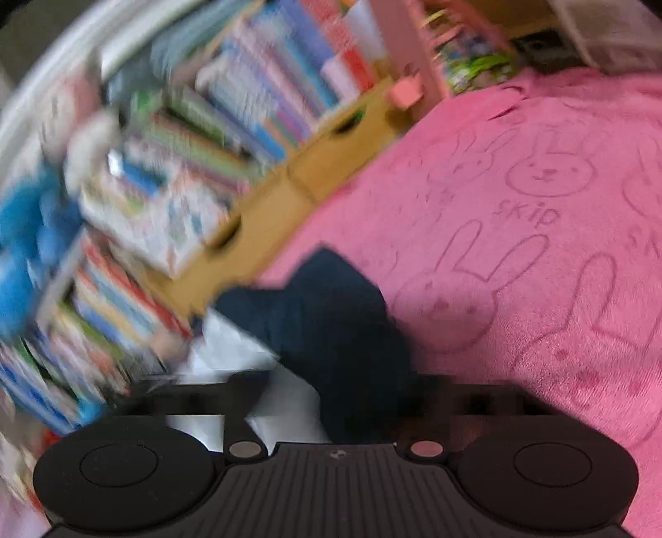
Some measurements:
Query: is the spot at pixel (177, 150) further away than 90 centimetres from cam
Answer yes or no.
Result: no
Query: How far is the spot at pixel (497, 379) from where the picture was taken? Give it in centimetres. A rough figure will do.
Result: 11 centimetres
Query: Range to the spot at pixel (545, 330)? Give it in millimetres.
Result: 109 millimetres
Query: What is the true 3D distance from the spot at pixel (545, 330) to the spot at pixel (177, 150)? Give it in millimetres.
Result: 475 millimetres
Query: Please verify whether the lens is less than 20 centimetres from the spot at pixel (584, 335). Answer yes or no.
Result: yes
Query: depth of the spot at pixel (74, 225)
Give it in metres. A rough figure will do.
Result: 0.34 metres
